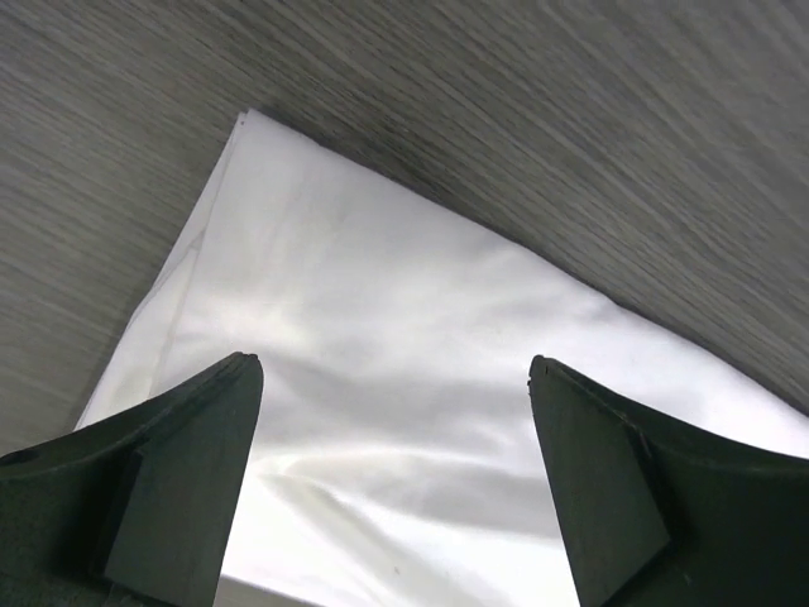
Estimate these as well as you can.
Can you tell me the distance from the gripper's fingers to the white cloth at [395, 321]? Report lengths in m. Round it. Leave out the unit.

0.05

